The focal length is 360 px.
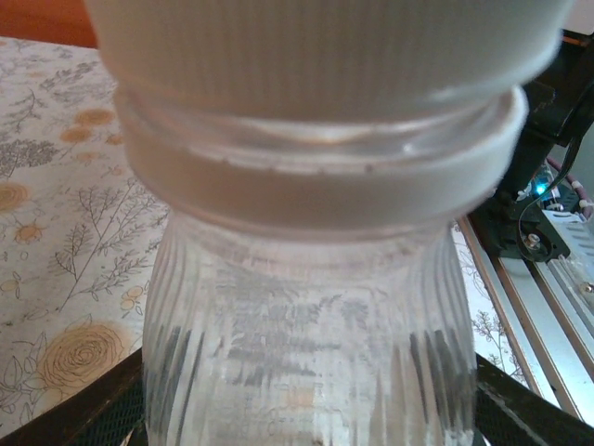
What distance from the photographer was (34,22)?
563 mm

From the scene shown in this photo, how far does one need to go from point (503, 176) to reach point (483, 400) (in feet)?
1.039

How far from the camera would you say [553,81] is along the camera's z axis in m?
0.264

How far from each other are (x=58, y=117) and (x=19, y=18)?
326 millimetres

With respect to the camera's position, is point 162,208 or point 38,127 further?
point 38,127

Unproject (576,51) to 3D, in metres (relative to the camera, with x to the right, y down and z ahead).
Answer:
(0.194, -0.118, 0.249)

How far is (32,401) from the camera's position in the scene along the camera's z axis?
0.590 feet

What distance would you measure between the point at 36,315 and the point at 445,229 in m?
0.306

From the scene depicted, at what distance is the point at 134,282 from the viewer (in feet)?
0.787

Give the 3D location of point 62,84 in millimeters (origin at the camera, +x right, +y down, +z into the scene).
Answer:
(-289, -170, 441)

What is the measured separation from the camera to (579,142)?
28.4cm

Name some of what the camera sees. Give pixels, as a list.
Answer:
- clear bottle (306, 334)

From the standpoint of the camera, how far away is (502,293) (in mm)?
270

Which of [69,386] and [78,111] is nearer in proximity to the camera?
[69,386]

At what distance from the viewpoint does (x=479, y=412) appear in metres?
0.065

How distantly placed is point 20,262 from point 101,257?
50 mm

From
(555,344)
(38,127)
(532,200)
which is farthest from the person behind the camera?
(38,127)

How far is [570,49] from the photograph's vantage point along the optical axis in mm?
251
